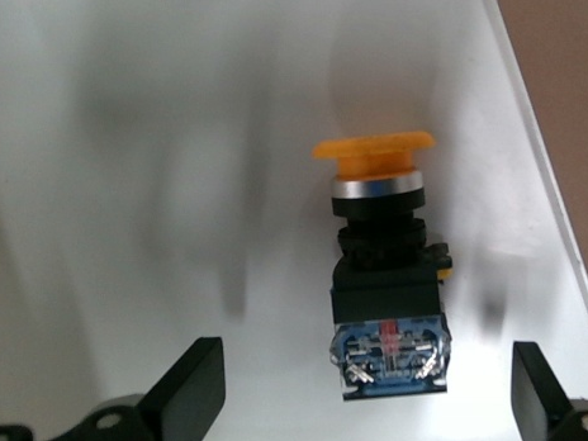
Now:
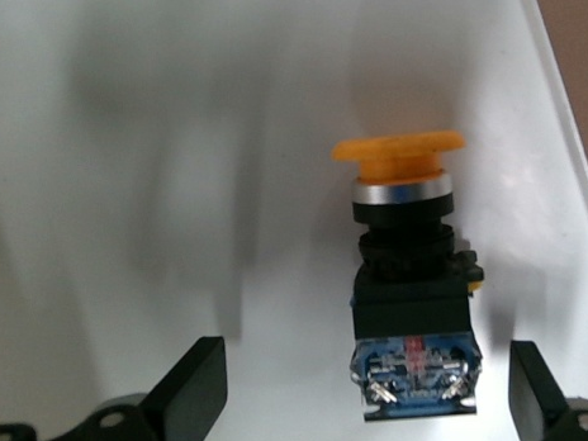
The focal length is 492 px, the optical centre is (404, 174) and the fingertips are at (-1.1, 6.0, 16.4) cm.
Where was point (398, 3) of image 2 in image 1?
[377, 12]
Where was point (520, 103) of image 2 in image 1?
[487, 106]
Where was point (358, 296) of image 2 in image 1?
[337, 284]
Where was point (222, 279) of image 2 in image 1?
[217, 272]
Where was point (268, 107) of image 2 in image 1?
[258, 109]
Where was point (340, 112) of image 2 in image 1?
[322, 114]
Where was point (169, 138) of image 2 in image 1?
[168, 140]
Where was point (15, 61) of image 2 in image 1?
[23, 75]
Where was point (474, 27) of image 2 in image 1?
[446, 35]
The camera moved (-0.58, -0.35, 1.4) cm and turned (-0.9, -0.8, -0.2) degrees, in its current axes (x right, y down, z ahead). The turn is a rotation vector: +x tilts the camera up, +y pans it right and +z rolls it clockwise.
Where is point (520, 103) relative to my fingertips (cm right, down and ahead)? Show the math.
In image 1: (487, 106)
Lens distortion: small
With the camera's turn undone = (487, 106) rotated by (0.9, 0.8, 0.2) degrees = (495, 98)
Parallax in x = 495 - 520 = -25 px
Pixels from centre = 495 - 404 = 91 px
Depth = (focal length * move right - pixels from centre * move ahead) / parallax = (492 * (-0.58) - 91 * 1.4) / (-25) = (-285.36 - 127.4) / (-25) = -412.76 / (-25) = 16.5 cm
Right of the camera = (x - centre x) * depth / focal length = (520 - 404) * 16.5 / 492 = 3.9 cm
Down from the camera = (y - centre y) * depth / focal length = (103 - 174) * 16.5 / 492 = -2.4 cm
From the fingertips = (right, down, depth) - fingertips = (3.9, -2.4, 16.5) - (-1.1, 6.0, 16.4) = (5.0, -8.4, 0.1) cm
Between the fingers? no
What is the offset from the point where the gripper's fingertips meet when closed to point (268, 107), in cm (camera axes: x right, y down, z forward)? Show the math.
In image 1: (258, 109)
Lens distortion: small
With the camera's turn undone = (258, 109) rotated by (0.9, 0.8, 0.2) degrees = (265, 101)
Parallax in y = 101 - 107 = -6 px, too small to triangulate
Estimated depth ≈ 16.3 cm
Right of the camera = (x - centre x) * depth / focal length = (268 - 404) * 16.3 / 492 = -4.5 cm
Down from the camera = (y - centre y) * depth / focal length = (107 - 174) * 16.3 / 492 = -2.2 cm
From the fingertips = (right, down, depth) - fingertips = (-4.5, -2.2, 16.3) - (-1.1, 6.0, 16.4) = (-3.4, -8.2, -0.1) cm
Between the fingers? no
